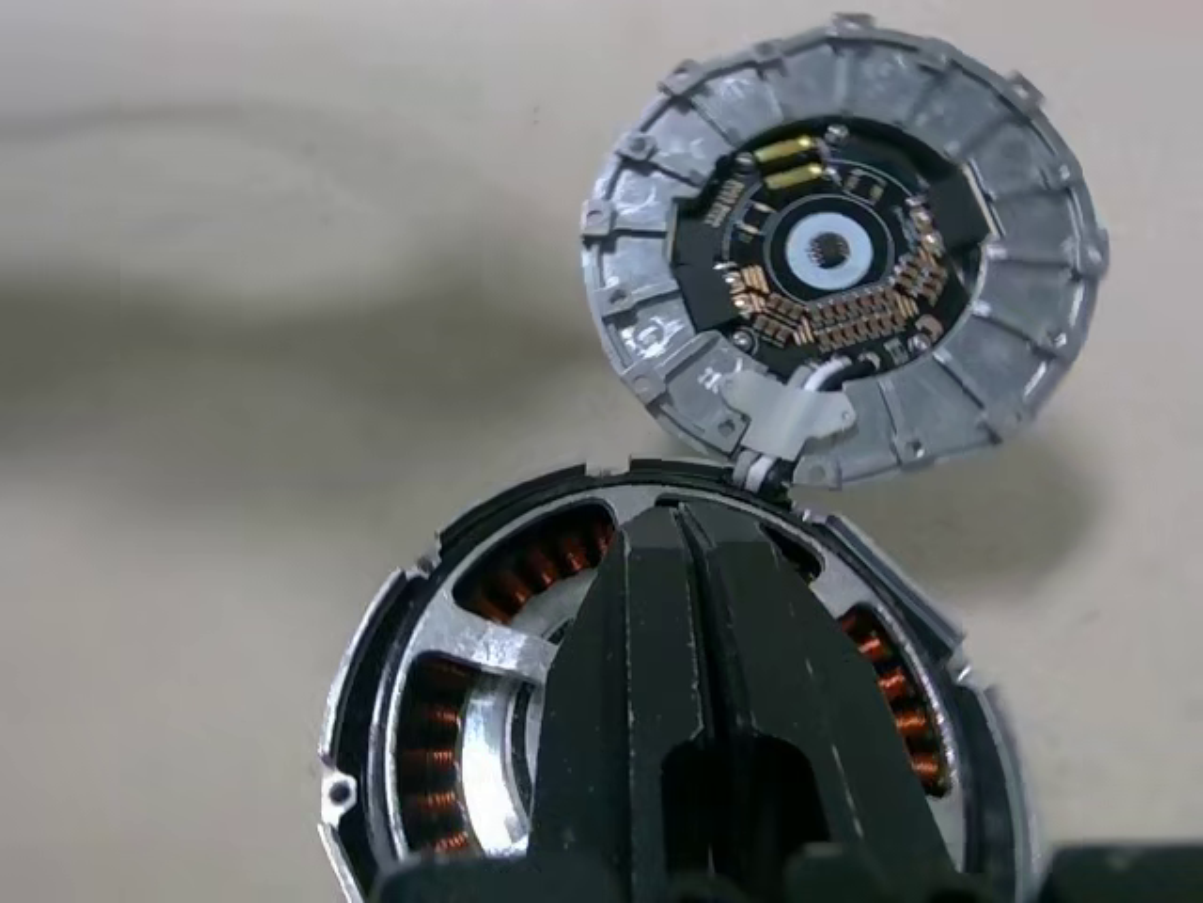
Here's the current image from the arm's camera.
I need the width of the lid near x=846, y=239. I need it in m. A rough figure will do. 0.09
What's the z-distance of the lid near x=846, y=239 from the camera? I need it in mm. 138
